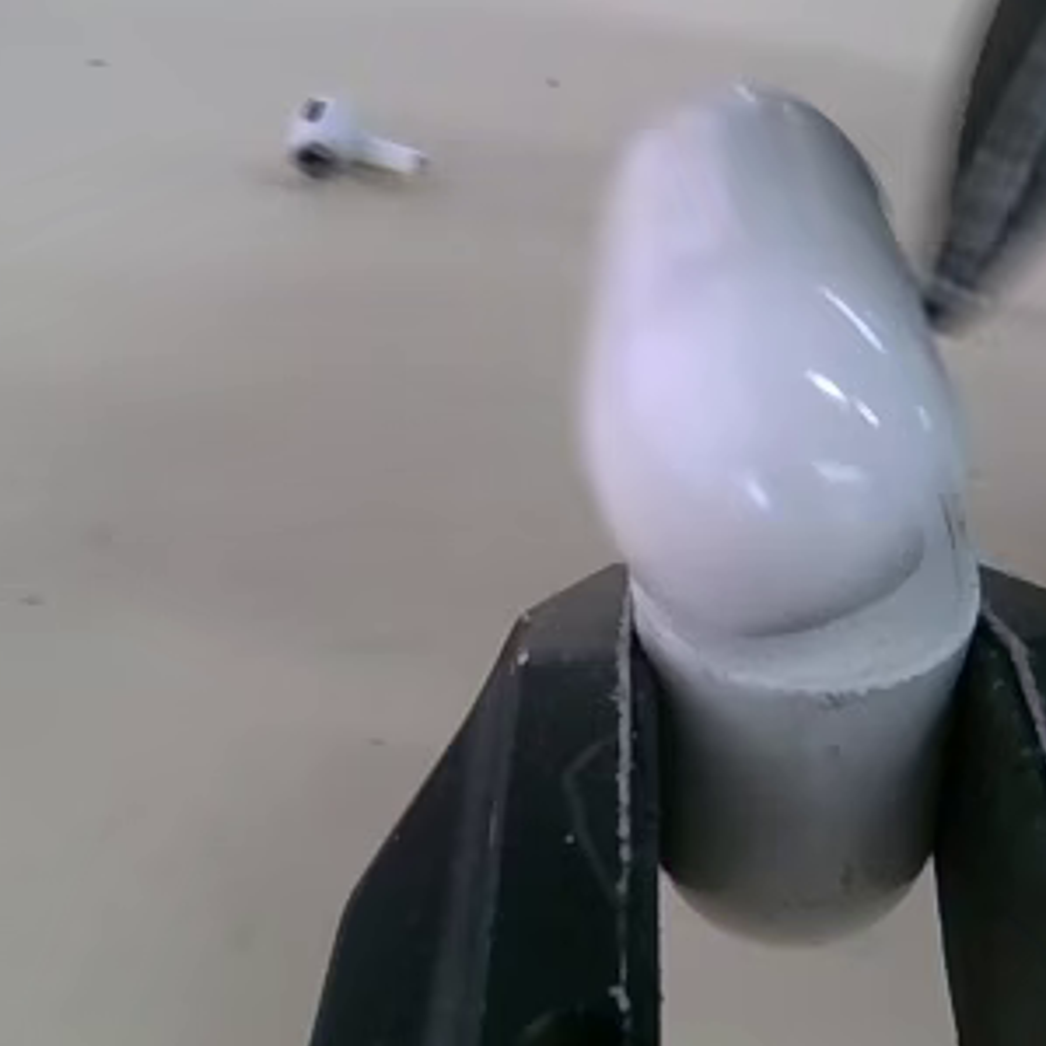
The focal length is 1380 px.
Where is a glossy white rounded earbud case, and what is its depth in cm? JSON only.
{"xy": [767, 439], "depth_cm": 6.9}
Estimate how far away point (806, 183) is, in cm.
8.0
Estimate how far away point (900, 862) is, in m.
0.082
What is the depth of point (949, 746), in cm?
8.0
